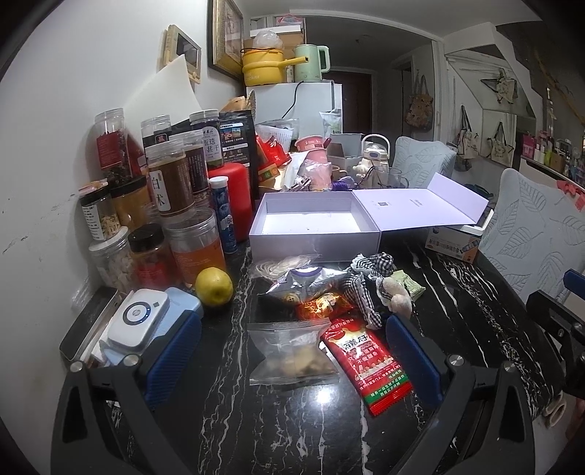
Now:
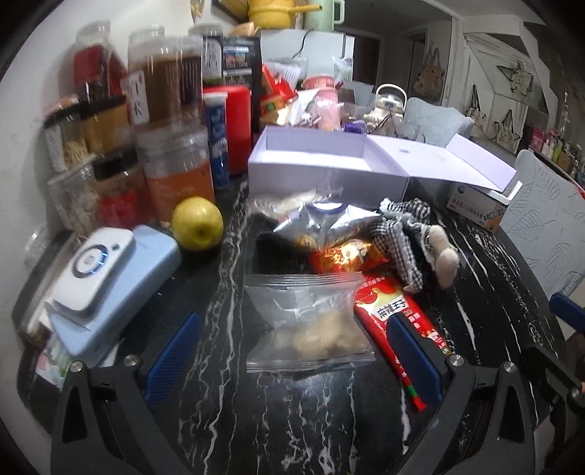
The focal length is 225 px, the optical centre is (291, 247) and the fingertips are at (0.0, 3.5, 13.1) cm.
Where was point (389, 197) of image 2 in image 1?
[363, 252]
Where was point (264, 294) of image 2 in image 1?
[259, 335]
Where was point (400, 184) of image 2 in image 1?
[373, 238]
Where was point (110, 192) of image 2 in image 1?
[144, 262]
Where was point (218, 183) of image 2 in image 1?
[227, 250]
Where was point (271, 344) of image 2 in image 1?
[265, 367]
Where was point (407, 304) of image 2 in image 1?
[369, 338]
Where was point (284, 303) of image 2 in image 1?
[271, 341]
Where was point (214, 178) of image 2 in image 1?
[224, 247]
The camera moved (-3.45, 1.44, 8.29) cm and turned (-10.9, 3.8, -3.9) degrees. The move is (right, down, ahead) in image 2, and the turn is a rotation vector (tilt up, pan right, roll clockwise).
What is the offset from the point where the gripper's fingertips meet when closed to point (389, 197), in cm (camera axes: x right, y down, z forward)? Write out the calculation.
Same point in image 1: (363, 252)
Lens distortion: too large to triangulate
Depth ≈ 29.7 cm
Right of the camera ≈ 14.1 cm
Down from the camera ≈ -7.2 cm
Offset = (right, down, depth) - fingertips = (14.1, -7.2, 29.7) - (0.0, 3.5, 13.1) = (14.1, -10.7, 16.6) cm
Would closing now pinch that exact spot? no
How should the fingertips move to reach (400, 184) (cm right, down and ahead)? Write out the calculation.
Same point in image 1: (373, 238)
Lens distortion: too large to triangulate
Depth ≈ 28.1 cm
Right of the camera ≈ 15.3 cm
Down from the camera ≈ -8.8 cm
Offset = (right, down, depth) - fingertips = (15.3, -8.8, 28.1) - (0.0, 3.5, 13.1) = (15.3, -12.3, 15.0) cm
Would closing now pinch that exact spot? no
